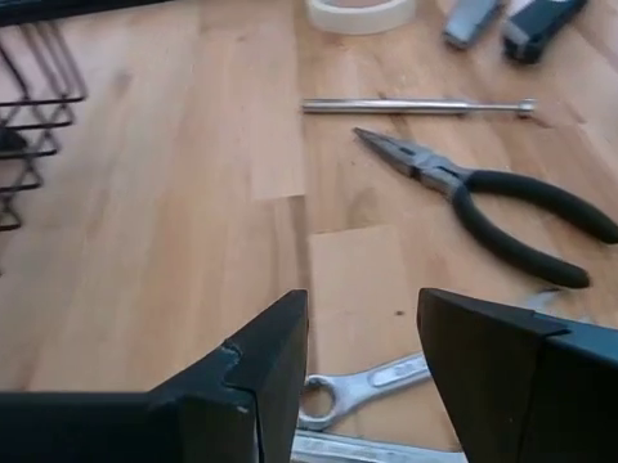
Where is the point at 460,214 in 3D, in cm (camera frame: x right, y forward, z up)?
(7.8, 21.0, 0.9)

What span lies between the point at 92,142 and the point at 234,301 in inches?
7.24

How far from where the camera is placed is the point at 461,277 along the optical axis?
191mm

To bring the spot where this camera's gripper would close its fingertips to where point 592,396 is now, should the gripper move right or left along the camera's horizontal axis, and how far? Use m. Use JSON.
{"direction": "right", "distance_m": 0.018}

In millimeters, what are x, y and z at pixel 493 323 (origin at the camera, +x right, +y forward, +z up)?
(33, 72, -16)

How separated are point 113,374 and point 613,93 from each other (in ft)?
1.073

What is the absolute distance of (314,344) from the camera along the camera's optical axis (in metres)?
0.179

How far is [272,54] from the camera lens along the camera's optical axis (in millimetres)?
345

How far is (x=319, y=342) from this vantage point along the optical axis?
179 millimetres

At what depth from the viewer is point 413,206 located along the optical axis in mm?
223

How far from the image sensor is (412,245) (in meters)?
0.207

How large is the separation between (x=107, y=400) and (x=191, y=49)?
387 mm

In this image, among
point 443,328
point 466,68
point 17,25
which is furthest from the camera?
point 17,25

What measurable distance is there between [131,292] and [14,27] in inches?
15.87

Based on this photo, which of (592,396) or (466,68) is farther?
(466,68)

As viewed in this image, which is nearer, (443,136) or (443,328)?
(443,328)

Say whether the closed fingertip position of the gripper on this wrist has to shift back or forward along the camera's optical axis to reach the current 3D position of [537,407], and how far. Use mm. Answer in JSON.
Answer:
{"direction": "back", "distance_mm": 51}

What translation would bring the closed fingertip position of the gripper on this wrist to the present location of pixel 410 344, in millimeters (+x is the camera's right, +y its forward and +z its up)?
(26, 64, -27)

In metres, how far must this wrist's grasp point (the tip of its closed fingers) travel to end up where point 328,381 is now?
0.068

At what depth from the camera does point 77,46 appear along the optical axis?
1.332ft

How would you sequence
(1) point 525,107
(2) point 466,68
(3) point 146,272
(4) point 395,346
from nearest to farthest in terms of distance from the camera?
(4) point 395,346
(3) point 146,272
(1) point 525,107
(2) point 466,68

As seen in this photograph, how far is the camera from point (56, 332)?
0.203 metres

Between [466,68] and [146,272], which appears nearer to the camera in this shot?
[146,272]

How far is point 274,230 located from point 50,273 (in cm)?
12.2

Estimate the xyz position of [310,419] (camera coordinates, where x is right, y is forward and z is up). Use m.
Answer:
(0.001, 0.155, -0.070)

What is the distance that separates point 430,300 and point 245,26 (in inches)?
14.13

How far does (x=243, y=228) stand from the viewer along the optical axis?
23.0cm
